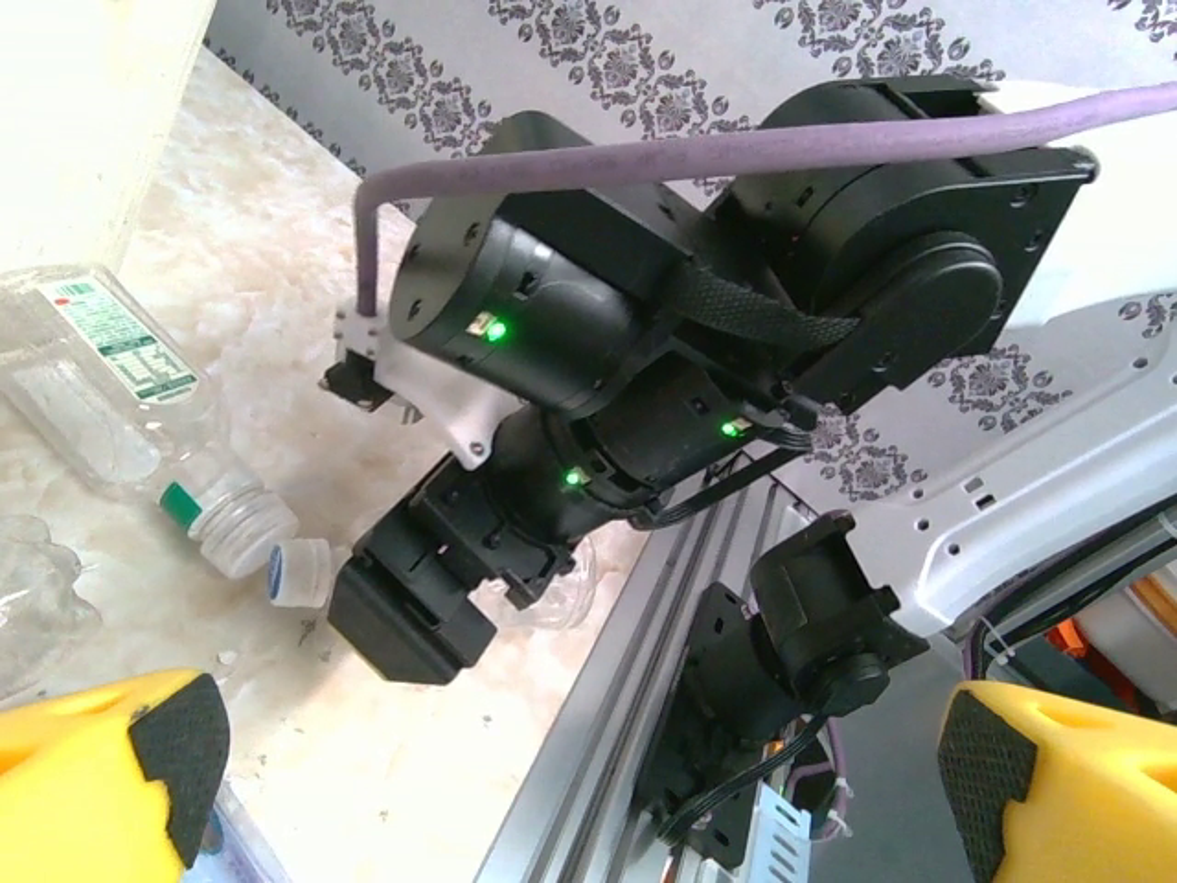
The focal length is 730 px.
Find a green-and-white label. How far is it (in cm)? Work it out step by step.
Location: (144, 363)
Opposite edges: (62, 281), (180, 398)
Size in the image = sqrt((180 - 62)^2 + (398 - 281)^2) = 166 px
Real size: about 7.5 cm
Depth = focal length * real size / size in the image = 730 * 7.5 / 166 = 33.0 cm
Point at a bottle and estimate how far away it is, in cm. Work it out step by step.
Location: (92, 372)
Opposite edges: (78, 472), (192, 365)
Size in the image = sqrt((192 - 78)^2 + (472 - 365)^2) = 156 px
Real size: about 7.0 cm
Depth = focal length * real size / size in the image = 730 * 7.0 / 156 = 32.8 cm
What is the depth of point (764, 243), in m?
0.21
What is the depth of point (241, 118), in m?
0.62
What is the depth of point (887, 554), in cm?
36.3
